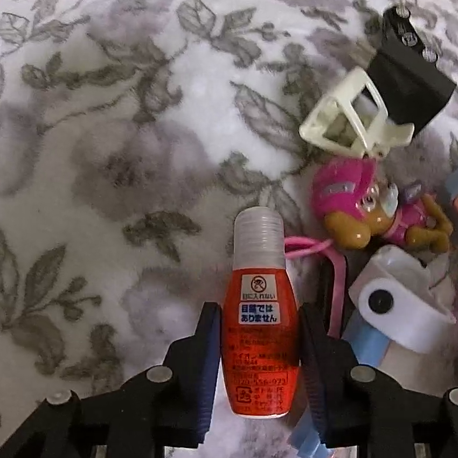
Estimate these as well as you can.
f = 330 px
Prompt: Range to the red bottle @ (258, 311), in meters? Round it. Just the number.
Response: 0.11

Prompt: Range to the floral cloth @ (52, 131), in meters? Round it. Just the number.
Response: 0.15

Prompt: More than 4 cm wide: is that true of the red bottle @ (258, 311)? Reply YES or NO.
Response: NO

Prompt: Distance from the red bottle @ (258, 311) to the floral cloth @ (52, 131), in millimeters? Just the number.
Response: 143

